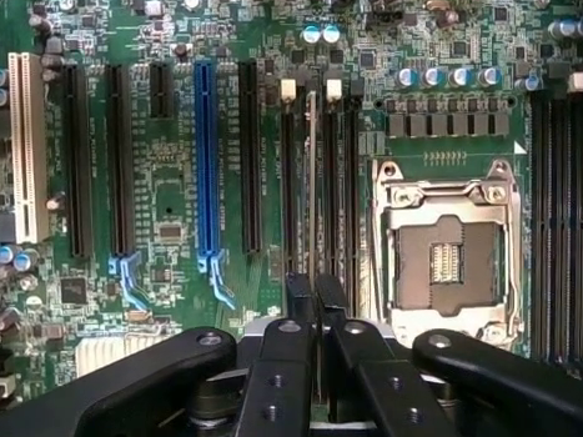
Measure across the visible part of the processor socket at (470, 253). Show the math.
True size ≈ 6.9 cm
Edge pixels: (385, 255), (519, 253)
Size in the image = √((519 − 385)² + (255 − 253)²) = 134 px
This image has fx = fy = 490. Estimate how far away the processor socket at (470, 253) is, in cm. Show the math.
Distance from the camera = focal length × true size ÷ size in the image = 490 × 6.9 ÷ 134 = 25.2 cm
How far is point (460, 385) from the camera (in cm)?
9.7
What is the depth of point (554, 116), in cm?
24.0
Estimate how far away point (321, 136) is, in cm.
23.6
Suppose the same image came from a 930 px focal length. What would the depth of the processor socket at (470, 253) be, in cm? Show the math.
Distance from the camera = focal length × true size ÷ size in the image = 930 × 6.9 ÷ 134 = 47.9 cm
